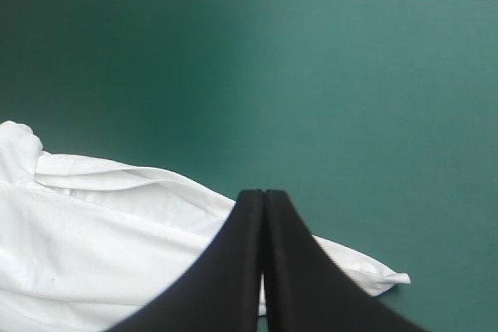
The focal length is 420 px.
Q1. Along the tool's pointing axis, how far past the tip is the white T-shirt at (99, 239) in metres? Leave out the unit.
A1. 0.265

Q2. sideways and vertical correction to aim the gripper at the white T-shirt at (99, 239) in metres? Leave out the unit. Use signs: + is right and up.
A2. (-0.171, -0.213)

